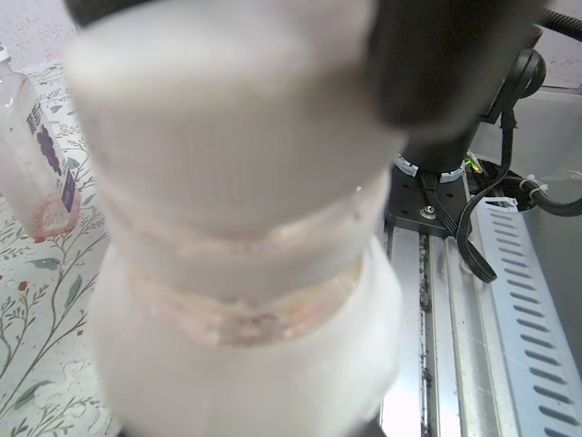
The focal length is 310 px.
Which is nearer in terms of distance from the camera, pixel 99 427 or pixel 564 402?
pixel 99 427

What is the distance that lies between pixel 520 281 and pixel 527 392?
87 millimetres

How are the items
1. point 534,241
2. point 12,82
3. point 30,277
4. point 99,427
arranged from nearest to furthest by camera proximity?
point 99,427 → point 12,82 → point 30,277 → point 534,241

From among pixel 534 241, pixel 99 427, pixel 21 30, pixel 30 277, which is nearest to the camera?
pixel 99 427

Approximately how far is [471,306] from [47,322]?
1.025 ft

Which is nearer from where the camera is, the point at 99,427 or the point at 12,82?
the point at 99,427

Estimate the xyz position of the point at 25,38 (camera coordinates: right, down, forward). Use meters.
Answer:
(-0.561, -0.357, 0.572)

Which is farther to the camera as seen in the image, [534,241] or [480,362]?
[534,241]

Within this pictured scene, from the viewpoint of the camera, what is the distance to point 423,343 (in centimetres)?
22.5

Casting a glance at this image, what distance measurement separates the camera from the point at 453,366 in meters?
0.22

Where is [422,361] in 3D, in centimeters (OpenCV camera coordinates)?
(8.4, 8.6, 21.7)

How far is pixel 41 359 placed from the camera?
0.630 feet

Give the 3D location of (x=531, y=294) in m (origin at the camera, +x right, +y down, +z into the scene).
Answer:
(0.178, 0.053, 0.259)

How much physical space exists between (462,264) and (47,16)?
878mm

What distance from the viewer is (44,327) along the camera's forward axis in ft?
0.68

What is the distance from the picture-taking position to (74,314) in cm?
21.6

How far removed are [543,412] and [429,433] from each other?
69 millimetres

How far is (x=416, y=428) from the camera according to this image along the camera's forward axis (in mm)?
190

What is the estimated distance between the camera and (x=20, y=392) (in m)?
0.18

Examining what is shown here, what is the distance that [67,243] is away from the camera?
0.26m

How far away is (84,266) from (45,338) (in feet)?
0.20

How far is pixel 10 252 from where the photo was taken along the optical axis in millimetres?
248

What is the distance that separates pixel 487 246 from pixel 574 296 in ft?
0.20
